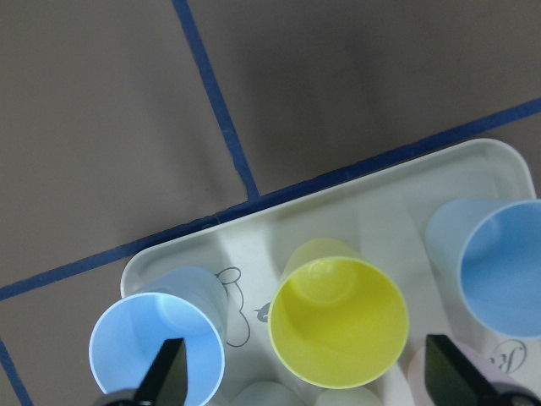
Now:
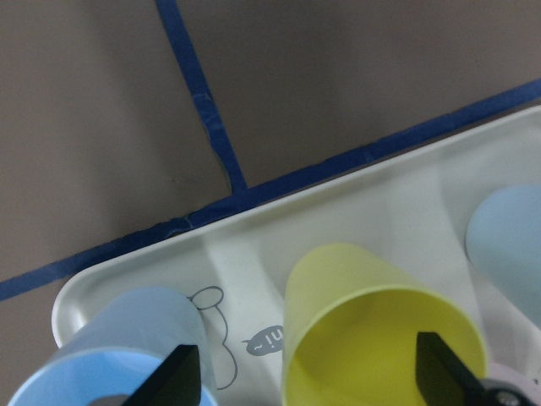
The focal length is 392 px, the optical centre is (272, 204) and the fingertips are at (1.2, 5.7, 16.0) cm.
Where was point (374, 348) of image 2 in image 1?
[349, 315]
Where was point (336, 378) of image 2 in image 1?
[317, 334]
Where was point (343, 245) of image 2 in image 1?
[328, 240]
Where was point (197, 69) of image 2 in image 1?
[225, 113]
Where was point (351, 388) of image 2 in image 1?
[327, 340]
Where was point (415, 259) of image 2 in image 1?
[386, 253]
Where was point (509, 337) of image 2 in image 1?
[466, 319]
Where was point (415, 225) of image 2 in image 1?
[385, 227]
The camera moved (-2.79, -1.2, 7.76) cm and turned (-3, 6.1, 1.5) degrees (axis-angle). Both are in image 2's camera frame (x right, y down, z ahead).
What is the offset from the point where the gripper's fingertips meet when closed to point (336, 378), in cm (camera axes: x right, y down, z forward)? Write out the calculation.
Same point in image 1: (317, 334)
Lens distortion: small
With the camera's turn undone = (317, 334) rotated by (3, -6.1, -1.5) degrees = (278, 310)
Parallax in y = 310 - 378 = -68 px
Pixels from centre = 310 - 204 = 106 px
Depth = (focal length · move down - pixels from centre · move ahead) / parallax = (392 · (-1.2) - 106 · 7.76) / (-68) = (-470.4 - 822.56) / (-68) = -1292.96 / (-68) = 19.0 cm
Right of the camera = (x - centre x) · depth / focal length = (336 - 272) · 19.0 / 392 = 3.1 cm
Down from the camera = (y - centre y) · depth / focal length = (378 - 204) · 19.0 / 392 = 8.4 cm
From the fingertips = (right, down, depth) - fingertips = (3.1, 8.4, 19.0) - (1.2, 5.7, 16.0) = (1.9, 2.7, 3.0) cm
Between the fingers? no
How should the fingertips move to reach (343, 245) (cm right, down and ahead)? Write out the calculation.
Same point in image 1: (328, 240)
Lens distortion: small
With the camera's turn undone = (328, 240) rotated by (3, -6.1, -1.5) degrees = (286, 218)
Parallax in x = 286 - 343 = -57 px
Pixels from centre = 286 - 272 = 14 px
Depth = (focal length · move right - pixels from centre · move ahead) / parallax = (392 · (-2.79) - 14 · 7.76) / (-57) = (-1093.68 - 108.64) / (-57) = -1202.32 / (-57) = 21.1 cm
Right of the camera = (x - centre x) · depth / focal length = (343 - 272) · 21.1 / 392 = 3.8 cm
Down from the camera = (y - centre y) · depth / focal length = (245 - 204) · 21.1 / 392 = 2.2 cm
From the fingertips = (right, down, depth) - fingertips = (3.8, 2.2, 21.1) - (1.2, 5.7, 16.0) = (2.6, -3.5, 5.1) cm
Between the fingers? no
